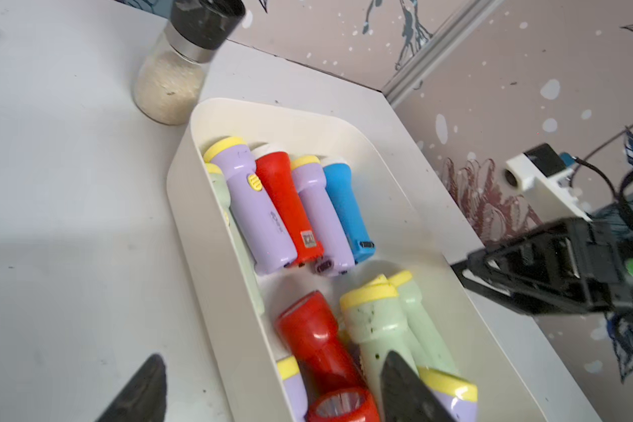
**Report the distance the red flashlight at pixel column 342, row 415 lies ahead of the fingertips along the gripper's heading.**
About 2.8 inches

**What's the left-right separation from the fingertips to the red flashlight at pixel column 342, row 415?**
1.9 inches to the right

**Find how much the red flashlight at pixel column 342, row 415 is above or below the end effector axis, per the wrist camera.**
5.9 inches down

